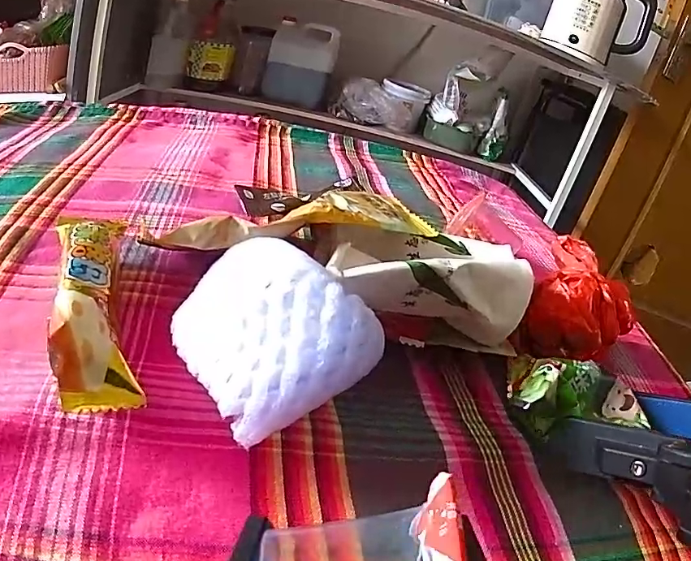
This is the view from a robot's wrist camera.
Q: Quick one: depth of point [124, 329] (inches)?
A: 7.1 inches
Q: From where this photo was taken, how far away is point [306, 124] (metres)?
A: 1.241 metres
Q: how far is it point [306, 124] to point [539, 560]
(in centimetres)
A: 122.3 centimetres
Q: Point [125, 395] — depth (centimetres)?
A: 13.2 centimetres
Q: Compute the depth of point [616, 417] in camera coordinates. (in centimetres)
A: 17.7 centimetres
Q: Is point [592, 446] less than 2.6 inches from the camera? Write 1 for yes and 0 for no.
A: 0
